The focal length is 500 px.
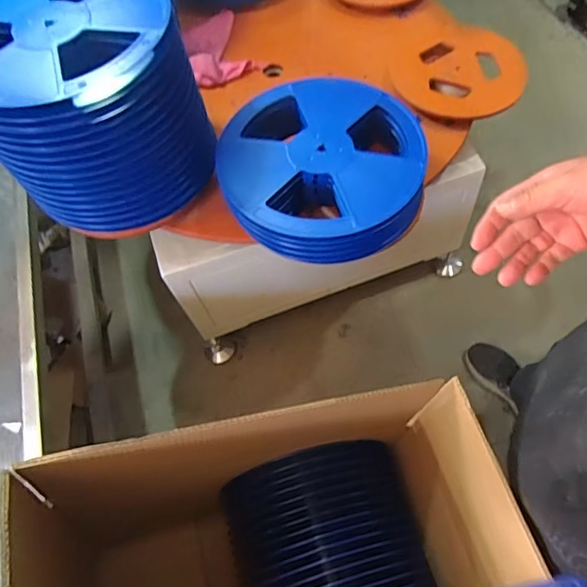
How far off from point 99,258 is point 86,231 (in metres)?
0.549

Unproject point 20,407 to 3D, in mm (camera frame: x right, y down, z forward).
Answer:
(-420, 179, 835)

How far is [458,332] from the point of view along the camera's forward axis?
130.1 cm

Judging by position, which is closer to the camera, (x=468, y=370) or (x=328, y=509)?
(x=328, y=509)

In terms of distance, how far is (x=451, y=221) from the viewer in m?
1.166

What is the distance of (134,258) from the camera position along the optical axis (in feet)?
4.588

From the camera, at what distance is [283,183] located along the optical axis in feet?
2.439

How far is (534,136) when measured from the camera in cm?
170.5

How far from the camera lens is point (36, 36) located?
2.359 feet

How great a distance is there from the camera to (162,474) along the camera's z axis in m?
0.752

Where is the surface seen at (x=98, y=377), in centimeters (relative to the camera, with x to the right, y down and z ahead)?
(-48.2, 21.5, 132.8)

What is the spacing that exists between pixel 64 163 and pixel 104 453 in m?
0.401

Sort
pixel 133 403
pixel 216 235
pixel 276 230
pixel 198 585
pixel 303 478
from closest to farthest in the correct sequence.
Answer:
pixel 276 230 → pixel 303 478 → pixel 216 235 → pixel 198 585 → pixel 133 403

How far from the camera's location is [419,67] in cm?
101.2

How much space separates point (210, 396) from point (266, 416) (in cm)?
63.1

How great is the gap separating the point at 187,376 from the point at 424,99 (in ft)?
2.771

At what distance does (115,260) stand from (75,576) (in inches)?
29.68

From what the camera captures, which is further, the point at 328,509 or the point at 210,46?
the point at 210,46

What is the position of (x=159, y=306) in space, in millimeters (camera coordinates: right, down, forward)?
(-362, 37, 1443)

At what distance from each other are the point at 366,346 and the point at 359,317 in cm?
8.3

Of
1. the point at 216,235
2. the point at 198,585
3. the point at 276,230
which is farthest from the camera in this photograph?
the point at 198,585

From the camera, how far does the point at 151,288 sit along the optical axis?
1.435 metres
